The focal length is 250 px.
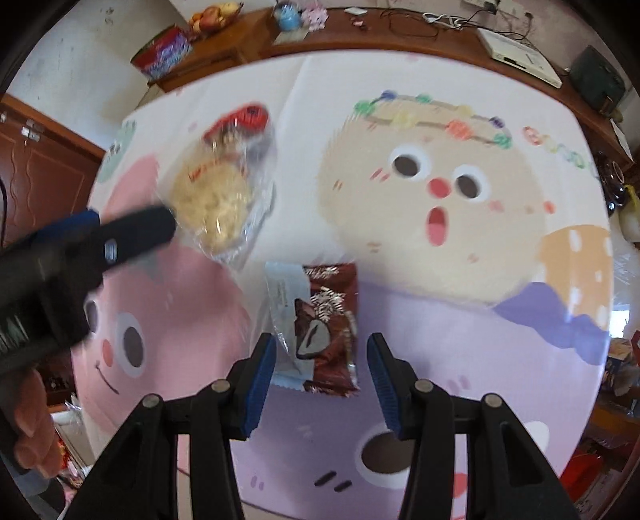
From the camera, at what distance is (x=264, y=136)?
15.0cm

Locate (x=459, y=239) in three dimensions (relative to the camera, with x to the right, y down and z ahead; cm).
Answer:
(8.7, -2.3, 13.4)

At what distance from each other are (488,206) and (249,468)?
0.263 m

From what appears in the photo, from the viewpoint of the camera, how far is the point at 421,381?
7.7 cm

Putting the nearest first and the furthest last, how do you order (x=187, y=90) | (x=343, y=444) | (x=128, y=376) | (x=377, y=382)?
(x=377, y=382) < (x=343, y=444) < (x=128, y=376) < (x=187, y=90)

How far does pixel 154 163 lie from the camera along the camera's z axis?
205 millimetres

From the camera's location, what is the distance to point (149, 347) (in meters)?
0.177

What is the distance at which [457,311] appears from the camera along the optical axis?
130 mm

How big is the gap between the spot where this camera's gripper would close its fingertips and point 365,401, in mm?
49

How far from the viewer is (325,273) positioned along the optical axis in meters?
0.137

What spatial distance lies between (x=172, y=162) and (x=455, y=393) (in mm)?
310

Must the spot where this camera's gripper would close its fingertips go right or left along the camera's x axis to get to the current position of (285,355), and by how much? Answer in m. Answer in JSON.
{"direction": "left", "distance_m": 0.021}

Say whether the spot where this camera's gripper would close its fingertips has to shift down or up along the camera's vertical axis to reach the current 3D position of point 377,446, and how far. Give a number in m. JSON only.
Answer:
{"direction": "down", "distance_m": 0.076}

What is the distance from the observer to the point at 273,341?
11.1 centimetres

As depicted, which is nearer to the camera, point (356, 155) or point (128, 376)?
point (356, 155)

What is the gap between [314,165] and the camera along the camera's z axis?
0.160 m

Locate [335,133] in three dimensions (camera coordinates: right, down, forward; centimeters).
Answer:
(1.1, -10.6, 16.0)

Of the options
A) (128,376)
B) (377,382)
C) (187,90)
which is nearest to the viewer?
(377,382)

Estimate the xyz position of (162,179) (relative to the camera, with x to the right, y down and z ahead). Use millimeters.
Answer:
(-161, -98, 197)

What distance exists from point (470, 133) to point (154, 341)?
1.034 ft

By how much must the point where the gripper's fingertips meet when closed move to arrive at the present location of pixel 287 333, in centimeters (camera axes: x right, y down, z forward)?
(-2.0, -0.4, 0.7)

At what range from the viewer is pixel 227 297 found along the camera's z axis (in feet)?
0.535

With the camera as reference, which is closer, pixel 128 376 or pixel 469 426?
pixel 469 426

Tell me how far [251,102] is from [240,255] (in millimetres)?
153

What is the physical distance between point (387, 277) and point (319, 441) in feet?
0.387

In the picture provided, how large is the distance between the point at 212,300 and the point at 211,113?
191 millimetres

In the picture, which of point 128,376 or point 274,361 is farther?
point 128,376
